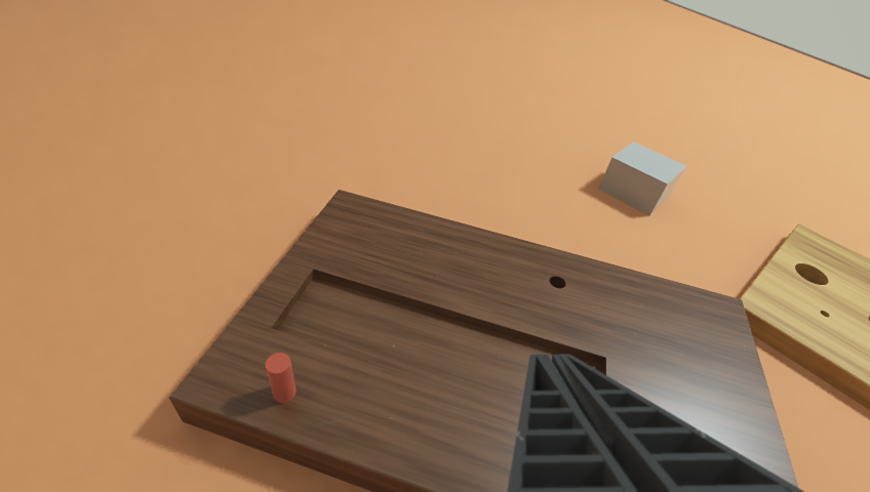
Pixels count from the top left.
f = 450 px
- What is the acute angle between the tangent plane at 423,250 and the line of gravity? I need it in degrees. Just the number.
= 90
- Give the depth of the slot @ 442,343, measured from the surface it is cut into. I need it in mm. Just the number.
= 6
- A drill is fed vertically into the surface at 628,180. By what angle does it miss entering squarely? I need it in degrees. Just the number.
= 90
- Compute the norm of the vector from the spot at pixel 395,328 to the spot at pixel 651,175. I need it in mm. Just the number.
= 200
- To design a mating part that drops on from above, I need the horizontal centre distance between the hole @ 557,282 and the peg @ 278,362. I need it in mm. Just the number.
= 132
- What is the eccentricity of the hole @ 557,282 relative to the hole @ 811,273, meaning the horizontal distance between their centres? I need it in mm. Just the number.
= 160
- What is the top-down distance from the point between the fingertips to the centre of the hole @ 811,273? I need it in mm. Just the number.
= 221
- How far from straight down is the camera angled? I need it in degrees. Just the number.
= 48
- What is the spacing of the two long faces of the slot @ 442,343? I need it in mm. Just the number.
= 36
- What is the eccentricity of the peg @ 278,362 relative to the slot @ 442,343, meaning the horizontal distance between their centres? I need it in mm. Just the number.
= 63
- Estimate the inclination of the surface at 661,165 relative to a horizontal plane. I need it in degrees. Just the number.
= 0
